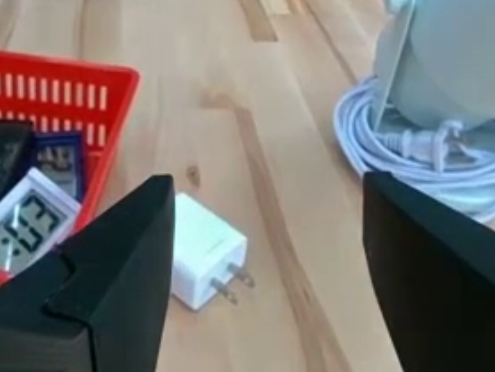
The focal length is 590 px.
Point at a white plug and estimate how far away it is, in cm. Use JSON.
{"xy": [201, 249], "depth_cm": 27.7}
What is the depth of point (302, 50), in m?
0.50
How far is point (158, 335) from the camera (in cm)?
9.2
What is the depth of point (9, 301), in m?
0.06
